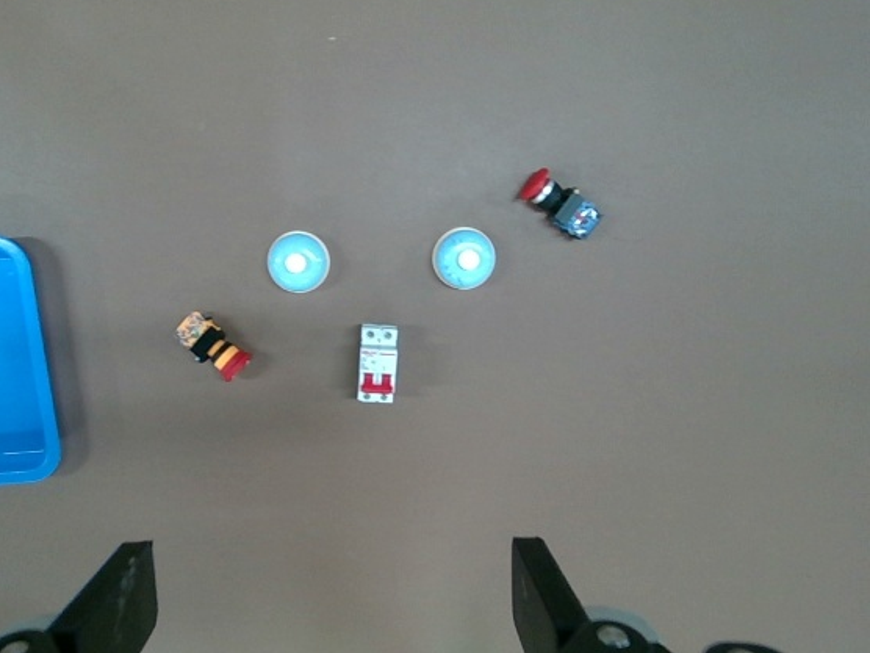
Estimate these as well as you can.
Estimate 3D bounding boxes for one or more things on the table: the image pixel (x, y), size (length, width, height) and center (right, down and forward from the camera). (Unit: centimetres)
- white circuit breaker: [377, 371]; [7.1, 3.5, 6.6]; [-5.8, 3.3, 61.7] cm
- blue round disc: [463, 257]; [5.8, 5.8, 4.2]; [2.7, -7.1, 62.0] cm
- orange black toy figure: [197, 334]; [7.7, 3.8, 3.5]; [-22.9, 1.8, 61.4] cm

